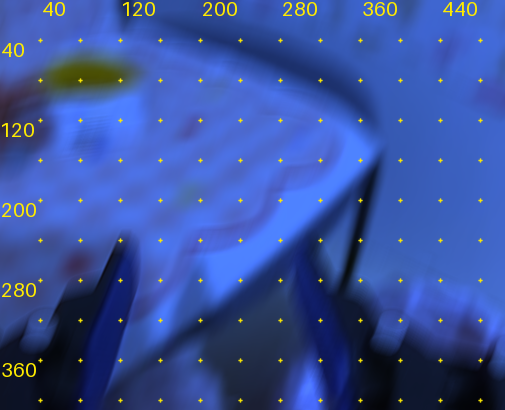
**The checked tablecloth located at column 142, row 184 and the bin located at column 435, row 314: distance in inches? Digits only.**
15.1

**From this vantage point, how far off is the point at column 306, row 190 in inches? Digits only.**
10.9

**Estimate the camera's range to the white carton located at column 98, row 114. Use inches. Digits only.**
10.7

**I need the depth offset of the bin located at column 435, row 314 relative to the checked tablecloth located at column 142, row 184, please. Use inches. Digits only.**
7.6

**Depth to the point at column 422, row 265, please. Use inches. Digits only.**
31.1

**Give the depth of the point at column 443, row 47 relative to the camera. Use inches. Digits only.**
20.7

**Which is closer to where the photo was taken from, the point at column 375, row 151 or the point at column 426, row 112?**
point at column 375, row 151

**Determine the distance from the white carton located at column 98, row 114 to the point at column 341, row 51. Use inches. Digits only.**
18.4

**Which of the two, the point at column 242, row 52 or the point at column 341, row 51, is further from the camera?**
point at column 341, row 51

